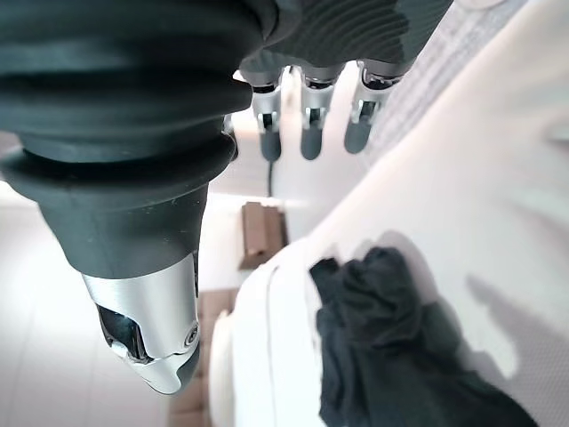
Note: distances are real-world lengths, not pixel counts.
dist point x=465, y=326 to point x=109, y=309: 38.3 centimetres
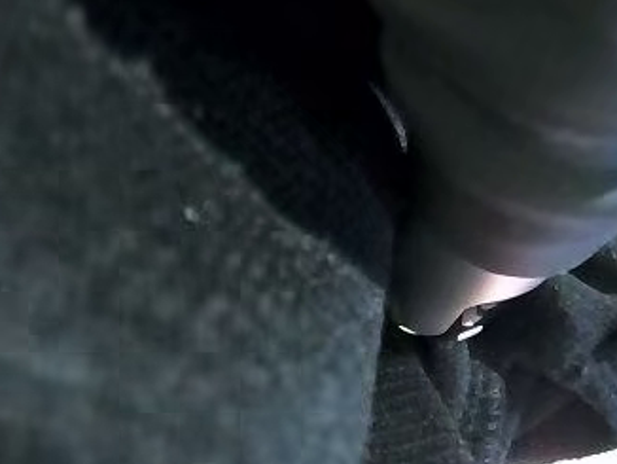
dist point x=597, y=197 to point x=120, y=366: 5.4 centimetres
